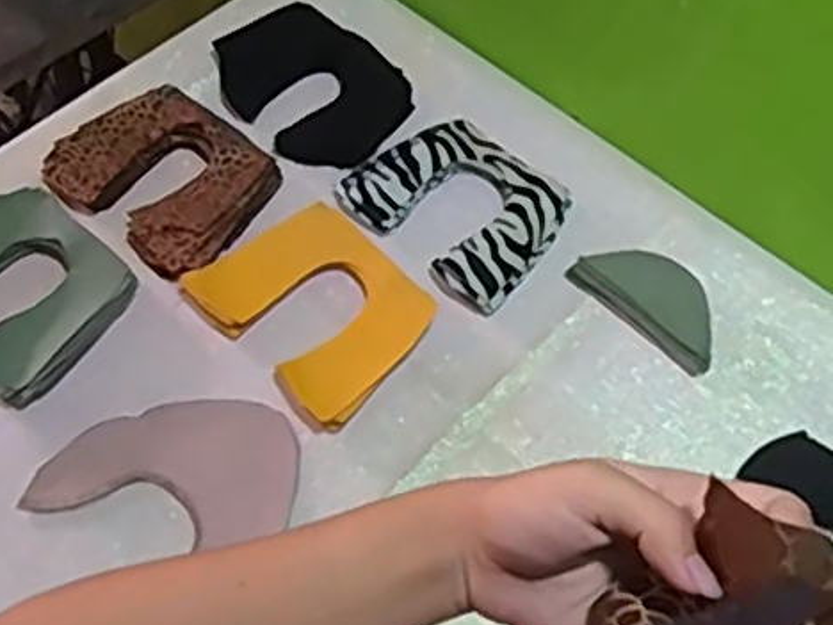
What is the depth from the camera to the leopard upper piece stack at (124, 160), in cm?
78.0
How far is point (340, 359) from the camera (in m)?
0.70
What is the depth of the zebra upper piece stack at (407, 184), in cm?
76.9
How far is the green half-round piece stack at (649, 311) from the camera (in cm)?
73.1
